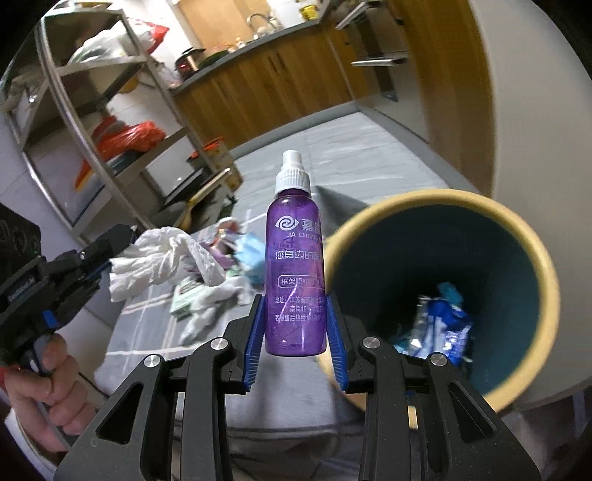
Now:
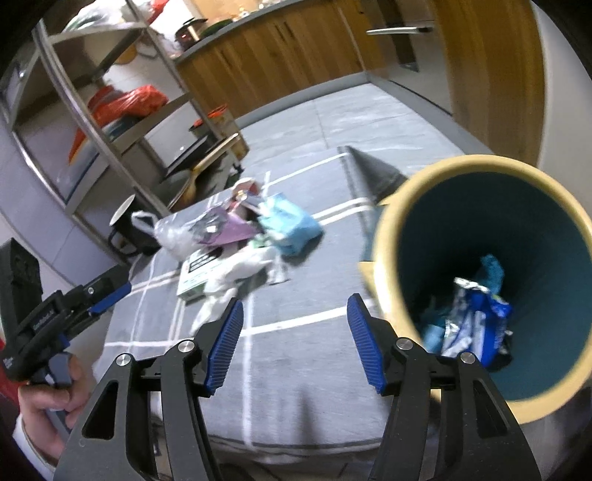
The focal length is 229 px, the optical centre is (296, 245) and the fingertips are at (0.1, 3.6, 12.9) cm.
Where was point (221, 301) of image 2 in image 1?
[202, 317]
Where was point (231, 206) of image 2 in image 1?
[215, 242]
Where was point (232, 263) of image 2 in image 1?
[212, 288]
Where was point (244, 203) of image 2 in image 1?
[223, 240]
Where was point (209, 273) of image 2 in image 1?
[196, 295]
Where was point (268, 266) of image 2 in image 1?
[238, 291]
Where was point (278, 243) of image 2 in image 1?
[247, 273]
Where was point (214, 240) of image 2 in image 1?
[199, 270]
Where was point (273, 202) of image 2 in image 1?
[245, 240]
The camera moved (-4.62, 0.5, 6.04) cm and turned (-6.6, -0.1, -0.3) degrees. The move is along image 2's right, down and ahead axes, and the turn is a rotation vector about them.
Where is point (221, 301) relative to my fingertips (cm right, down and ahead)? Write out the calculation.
In image 1: (202, 317)
Lens distortion: too large to triangulate
Depth ≈ 22.4 cm
Right of the camera ≈ -7.8 cm
Down from the camera ≈ 5.9 cm
From the fingertips = (right, down, depth) - fingertips = (-7.8, 5.9, 22.4) - (0.1, 3.6, 12.9) = (-7.9, 2.3, 9.5) cm
Between the fingers? no
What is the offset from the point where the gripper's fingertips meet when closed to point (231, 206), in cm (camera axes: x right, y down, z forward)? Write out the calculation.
In image 1: (215, 242)
Lens distortion: too large to triangulate
Depth ≈ 29.7 cm
Right of the camera ≈ -8.7 cm
Down from the camera ≈ -5.2 cm
From the fingertips = (right, down, depth) - fingertips = (-8.7, -5.2, 29.7) - (0.1, 3.6, 12.9) = (-8.8, -8.8, 16.8) cm
Between the fingers? no
